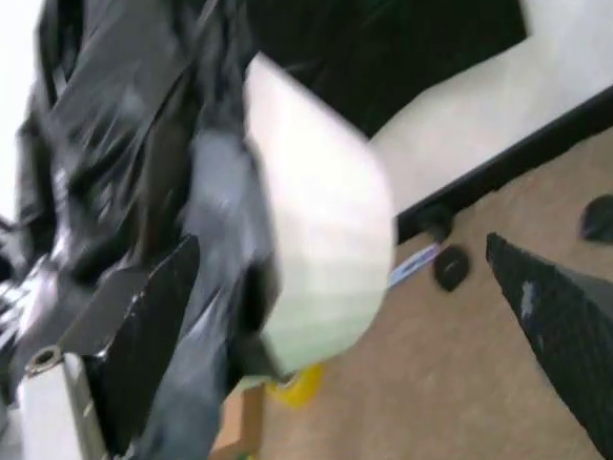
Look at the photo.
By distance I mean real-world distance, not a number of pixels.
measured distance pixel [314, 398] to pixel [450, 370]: 26 cm
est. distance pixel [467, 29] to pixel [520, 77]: 13 cm
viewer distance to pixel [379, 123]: 50 cm
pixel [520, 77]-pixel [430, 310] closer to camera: Pixel [520, 77]
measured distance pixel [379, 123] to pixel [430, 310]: 25 cm
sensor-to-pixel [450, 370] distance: 51 cm
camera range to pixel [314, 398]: 65 cm
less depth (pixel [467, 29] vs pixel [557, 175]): Pixel [467, 29]
